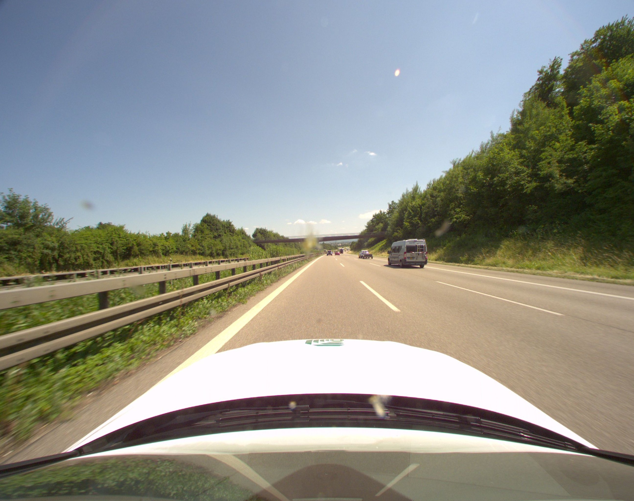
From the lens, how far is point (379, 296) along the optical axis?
25.6ft

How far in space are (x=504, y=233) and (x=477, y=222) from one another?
32.5 feet

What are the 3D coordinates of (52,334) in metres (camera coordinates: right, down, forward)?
(-3.06, 0.95, 2.70)

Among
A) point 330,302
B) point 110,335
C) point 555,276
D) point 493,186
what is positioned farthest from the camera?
point 493,186

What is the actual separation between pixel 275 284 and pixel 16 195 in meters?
27.0

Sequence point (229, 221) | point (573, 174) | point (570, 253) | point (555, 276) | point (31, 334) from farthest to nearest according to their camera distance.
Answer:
1. point (229, 221)
2. point (573, 174)
3. point (570, 253)
4. point (555, 276)
5. point (31, 334)

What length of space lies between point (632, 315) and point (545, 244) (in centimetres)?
1776

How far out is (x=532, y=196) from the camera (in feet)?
78.8

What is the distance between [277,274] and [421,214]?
5006 cm

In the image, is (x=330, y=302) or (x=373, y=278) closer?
(x=330, y=302)

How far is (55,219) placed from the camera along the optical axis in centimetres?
2334

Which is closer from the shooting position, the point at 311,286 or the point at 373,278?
the point at 311,286

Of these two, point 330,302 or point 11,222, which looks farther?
point 11,222

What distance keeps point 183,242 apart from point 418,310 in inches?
1898

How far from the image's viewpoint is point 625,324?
4.72 m

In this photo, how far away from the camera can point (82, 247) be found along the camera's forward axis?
24.5 meters

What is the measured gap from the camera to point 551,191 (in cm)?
2200

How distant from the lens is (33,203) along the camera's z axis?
22045 millimetres

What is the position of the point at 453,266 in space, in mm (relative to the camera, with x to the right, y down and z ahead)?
(11873, 1530, 21273)

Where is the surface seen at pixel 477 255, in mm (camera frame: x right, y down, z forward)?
(16434, 672, 24999)

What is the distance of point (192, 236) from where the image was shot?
48.7 meters

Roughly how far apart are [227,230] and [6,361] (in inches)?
2681

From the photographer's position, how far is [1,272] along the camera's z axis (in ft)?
11.1
